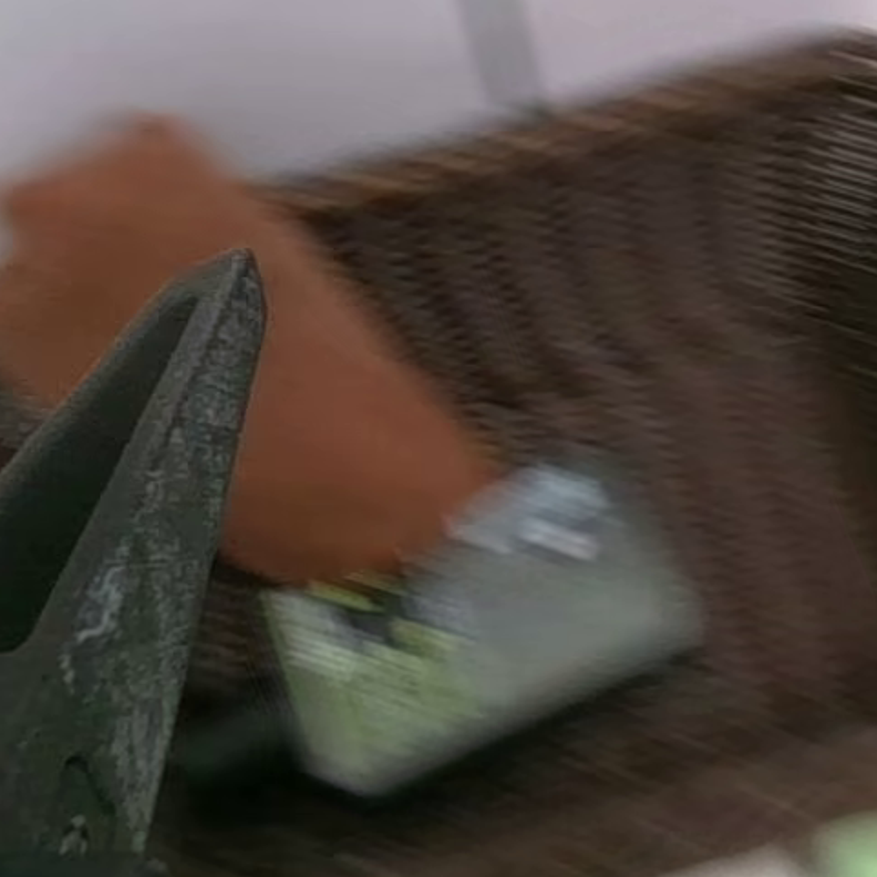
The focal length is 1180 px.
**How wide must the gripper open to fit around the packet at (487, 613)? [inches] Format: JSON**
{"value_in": 2.0}

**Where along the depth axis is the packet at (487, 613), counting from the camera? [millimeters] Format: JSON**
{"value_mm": 314}

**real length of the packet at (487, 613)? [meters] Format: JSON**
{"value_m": 0.109}

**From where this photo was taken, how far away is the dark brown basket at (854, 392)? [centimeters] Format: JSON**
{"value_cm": 36.4}

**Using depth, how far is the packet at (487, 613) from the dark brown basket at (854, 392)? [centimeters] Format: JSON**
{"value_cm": 13.3}

